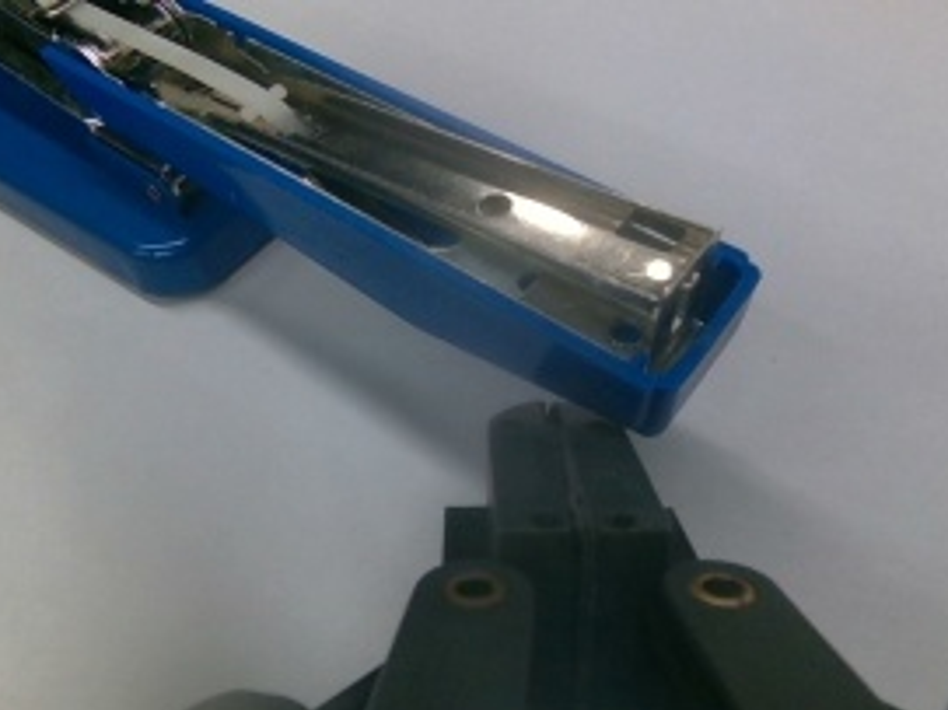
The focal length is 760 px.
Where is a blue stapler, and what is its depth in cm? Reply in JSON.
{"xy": [176, 141], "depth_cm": 11.5}
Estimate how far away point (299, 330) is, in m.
0.13
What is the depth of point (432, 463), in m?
0.12
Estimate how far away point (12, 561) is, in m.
0.11
